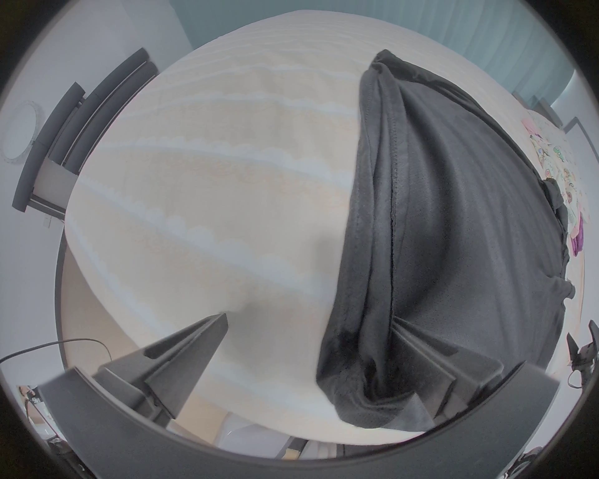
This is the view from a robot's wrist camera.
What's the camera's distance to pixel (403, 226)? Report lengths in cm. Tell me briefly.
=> The depth of pixel (403, 226) is 9.7 cm.
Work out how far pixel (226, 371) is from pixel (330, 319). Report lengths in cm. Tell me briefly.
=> From pixel (226, 371) to pixel (330, 319) it is 7.9 cm.
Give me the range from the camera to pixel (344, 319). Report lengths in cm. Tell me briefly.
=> The range from the camera to pixel (344, 319) is 8.5 cm.
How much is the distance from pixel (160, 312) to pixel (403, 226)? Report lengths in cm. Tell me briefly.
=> The estimated distance from pixel (403, 226) to pixel (160, 312) is 18.8 cm.
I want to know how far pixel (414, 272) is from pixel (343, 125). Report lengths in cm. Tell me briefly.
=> Pixel (343, 125) lies at a distance from pixel (414, 272) of about 12.9 cm.
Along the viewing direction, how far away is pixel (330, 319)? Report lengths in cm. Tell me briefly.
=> From where the picture was taken, pixel (330, 319) is about 8.9 cm away.
